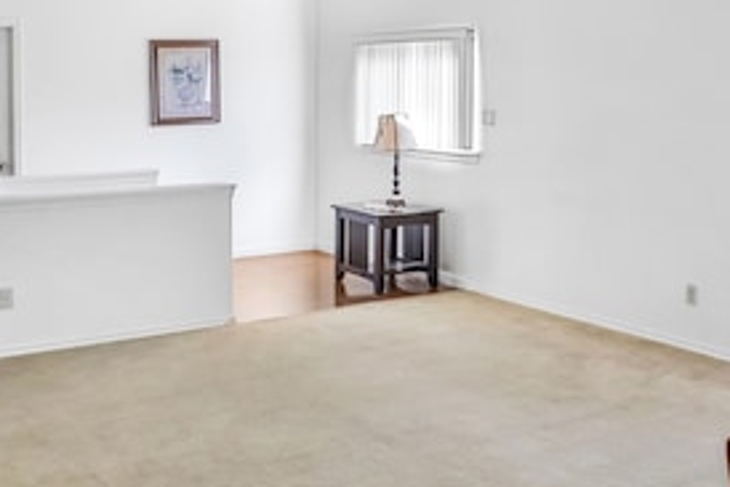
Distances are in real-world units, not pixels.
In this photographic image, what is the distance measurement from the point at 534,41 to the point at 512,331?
1900 mm

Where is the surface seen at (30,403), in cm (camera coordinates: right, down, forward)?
(-156, 75, 522)

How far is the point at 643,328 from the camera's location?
650 cm

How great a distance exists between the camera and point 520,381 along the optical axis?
5.57 m

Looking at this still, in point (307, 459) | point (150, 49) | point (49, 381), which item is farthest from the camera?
point (150, 49)

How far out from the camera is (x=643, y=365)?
19.3ft

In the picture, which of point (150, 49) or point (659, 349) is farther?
point (150, 49)

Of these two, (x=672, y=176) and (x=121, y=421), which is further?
(x=672, y=176)

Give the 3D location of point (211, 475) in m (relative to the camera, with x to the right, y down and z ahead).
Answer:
(-0.59, 0.90, 4.27)

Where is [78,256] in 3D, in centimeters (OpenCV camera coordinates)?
(-160, 8, 630)

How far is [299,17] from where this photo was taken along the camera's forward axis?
9368mm

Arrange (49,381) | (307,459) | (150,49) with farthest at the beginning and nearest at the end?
(150,49), (49,381), (307,459)

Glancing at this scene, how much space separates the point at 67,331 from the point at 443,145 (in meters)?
3.11

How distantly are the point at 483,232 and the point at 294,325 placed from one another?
1669 millimetres

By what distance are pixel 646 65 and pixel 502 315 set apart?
5.88 feet

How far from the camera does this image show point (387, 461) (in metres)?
4.41

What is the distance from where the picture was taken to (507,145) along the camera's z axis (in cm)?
746

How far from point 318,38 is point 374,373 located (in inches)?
175

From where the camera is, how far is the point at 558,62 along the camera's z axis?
6.99 m

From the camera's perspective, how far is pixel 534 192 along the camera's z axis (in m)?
7.24

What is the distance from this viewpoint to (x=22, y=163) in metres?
8.19

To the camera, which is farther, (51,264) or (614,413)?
(51,264)

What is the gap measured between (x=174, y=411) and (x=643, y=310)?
9.52ft
